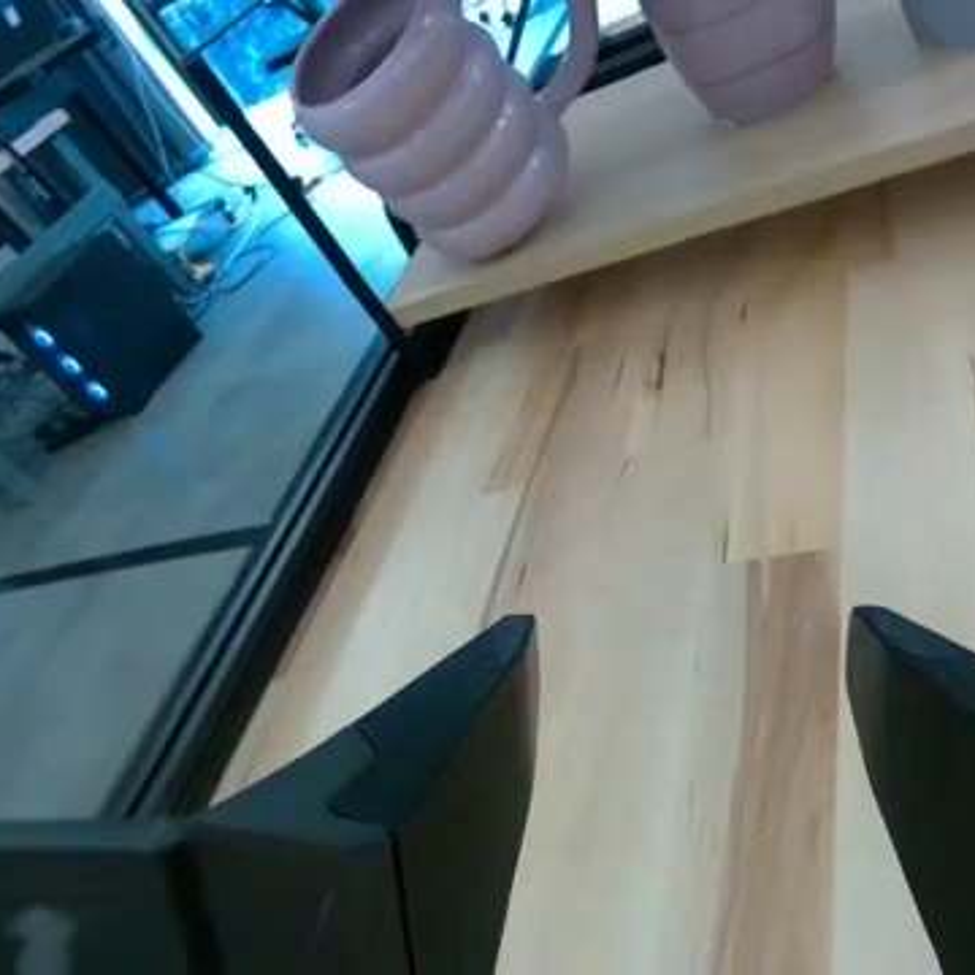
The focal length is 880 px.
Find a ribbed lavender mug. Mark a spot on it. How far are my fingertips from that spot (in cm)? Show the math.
Where the fingertips would meet: at (689, 651), depth ≈ 11.0 cm
Ribbed lavender mug: at (440, 125), depth ≈ 36.0 cm
Ahead = object depth - fingertip depth = 36.0 - 11.0 = 25.0 cm
Right of the fingertips ≈ -7.9 cm
Down from the fingertips ≈ -17.2 cm
Total distance = √(ahead² + right² + down²) = √(25.0² + (-7.9)² + (-17.2)²) = 31.4 cm
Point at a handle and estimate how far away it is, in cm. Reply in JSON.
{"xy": [572, 77], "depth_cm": 39.6}
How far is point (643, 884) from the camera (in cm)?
22.4
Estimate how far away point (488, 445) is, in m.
0.40
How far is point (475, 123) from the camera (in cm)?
36.7
